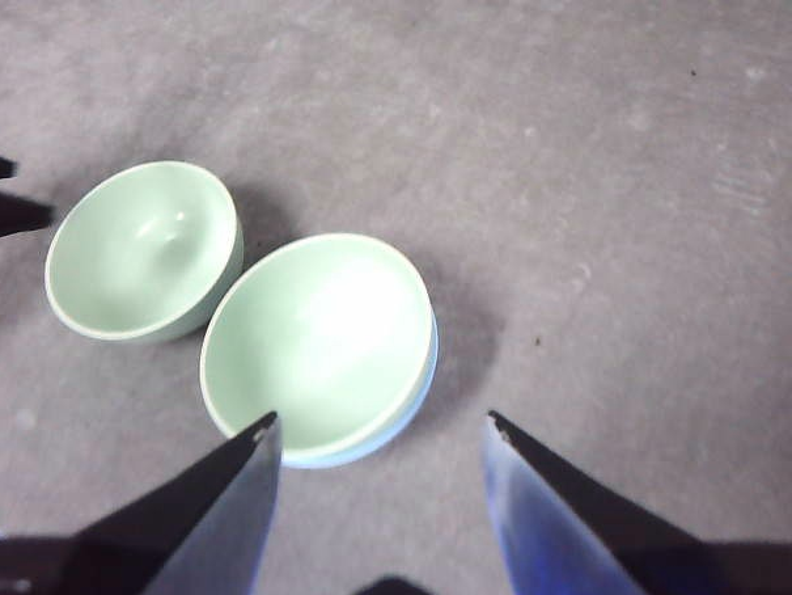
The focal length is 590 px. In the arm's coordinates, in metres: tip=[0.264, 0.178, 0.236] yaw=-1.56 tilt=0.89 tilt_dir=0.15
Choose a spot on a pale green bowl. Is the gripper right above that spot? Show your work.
Pale green bowl: pixel (144, 256)
Spot straight below the gripper: (447, 555)
Gap right in the image ~ -0.220 m
Gap up in the image ~ 0.212 m
Image right, in the arm's axes = (cos(yaw), sin(yaw)) = (cos(-1.56), sin(-1.56)) = (0.011, -1.000)
Image up, in the arm's axes = (-sin(yaw), cos(yaw)) = (1.000, 0.011)
Move = gap right * image right + gap up * image up = -0.220 * (0.011, -1.000) + 0.212 * (1.000, 0.011) = (0.210, 0.222) m
Goal = tip + move = (0.264, 0.178) + (0.210, 0.222) = (0.474, 0.400) m
Length of the move = sqrt(0.210**2 + 0.222**2) = 0.306 m
Lined up (within 0.02 m)? 0.306 >= 0.02, so no
